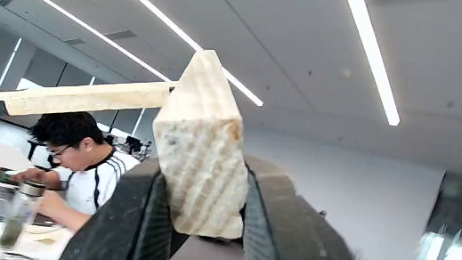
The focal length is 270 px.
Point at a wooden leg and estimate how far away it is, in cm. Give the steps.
Pixel: (198, 152)
Opposite edges: (156, 150), (242, 142)
Size in pixels = sqrt((242 - 156)^2 + (150 - 142)^2) = 86 px
Actual size: about 2.5 cm
Depth = focal length * actual size / size in pixels = 270 * 2.5 / 86 = 7.8 cm
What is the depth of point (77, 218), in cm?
100.3
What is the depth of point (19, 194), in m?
0.736
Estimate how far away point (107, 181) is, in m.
1.110
